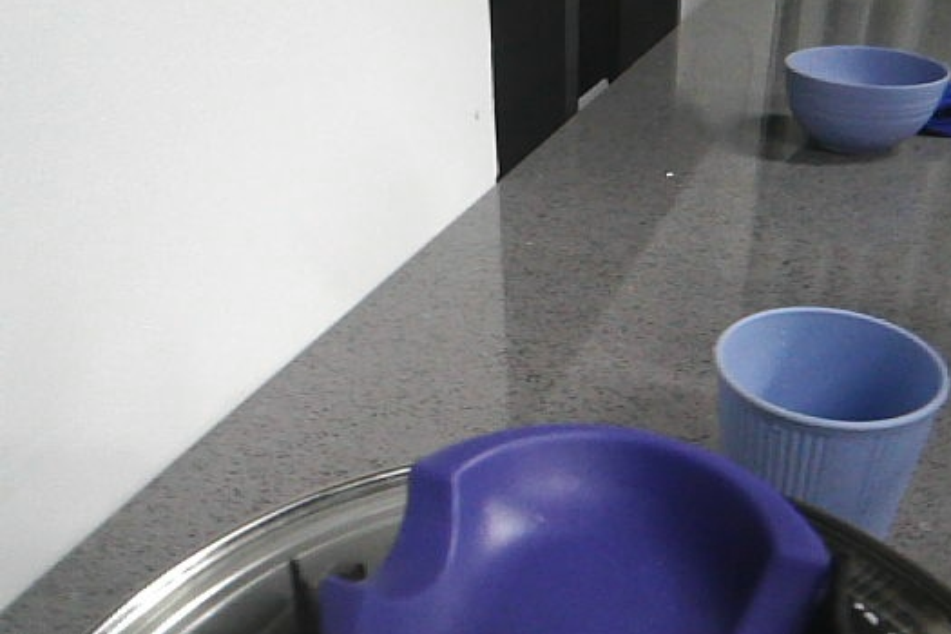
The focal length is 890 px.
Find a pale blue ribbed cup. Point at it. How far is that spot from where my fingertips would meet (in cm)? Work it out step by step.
Where the fingertips would meet: pixel (577, 632), depth ≈ 11.6 cm
Pale blue ribbed cup: pixel (830, 397), depth ≈ 35.6 cm
Forward = object depth - fingertip depth = 35.6 - 11.6 = 24.0 cm
Right of the fingertips ≈ 10.0 cm
Down from the fingertips ≈ -2.6 cm
Straight-line distance = √(forward² + right² + down²) = √(24.0² + 10.0² + (-2.6)²) = 26.1 cm
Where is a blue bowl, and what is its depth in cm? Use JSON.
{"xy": [859, 98], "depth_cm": 70.5}
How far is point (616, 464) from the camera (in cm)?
12.5
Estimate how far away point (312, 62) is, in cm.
45.7
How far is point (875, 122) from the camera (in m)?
0.717
